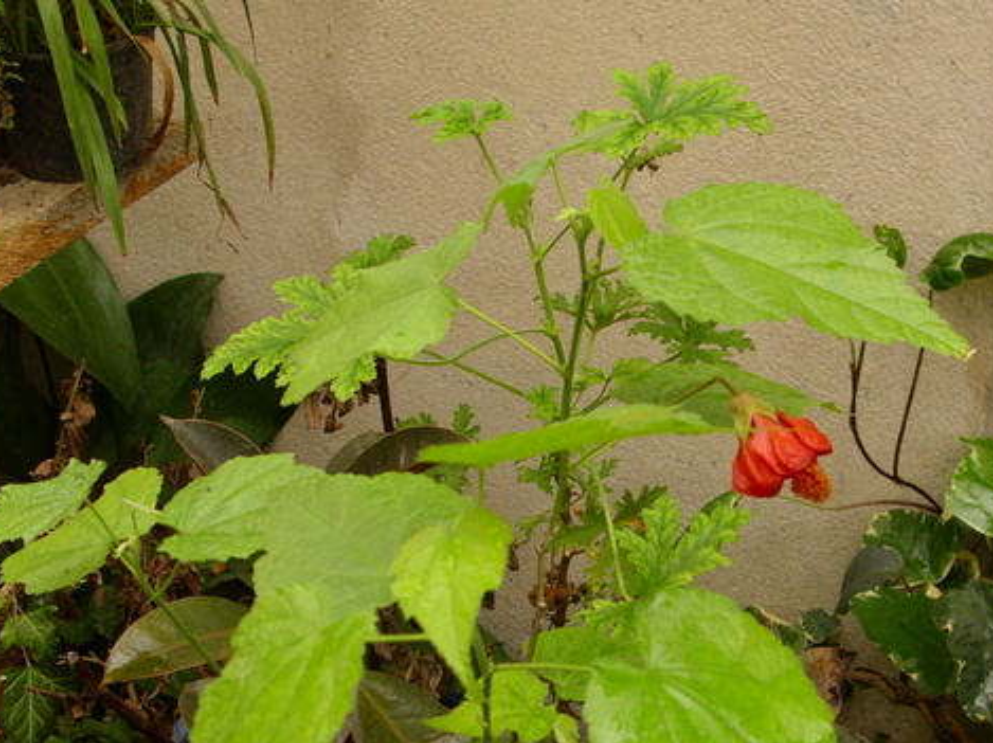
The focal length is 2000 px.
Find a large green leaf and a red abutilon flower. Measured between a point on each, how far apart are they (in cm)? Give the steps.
Large green leaf: at (725, 725), depth ≈ 68.6 cm
Red abutilon flower: at (778, 451), depth ≈ 75.0 cm
Difference across the image ≈ 9.8 cm
Depth difference = 75.0 - 68.6 = 6.4 cm
Total distance = √(difference across the image² + depth difference²) = √(9.8² + 6.4²) = 11.7 cm
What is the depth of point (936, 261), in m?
1.06
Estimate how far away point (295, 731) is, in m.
0.63
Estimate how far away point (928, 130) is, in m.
1.07
